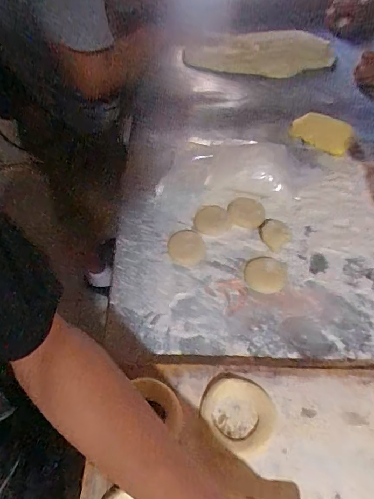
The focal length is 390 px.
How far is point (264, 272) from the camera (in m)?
0.565
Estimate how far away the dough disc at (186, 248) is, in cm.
58.9
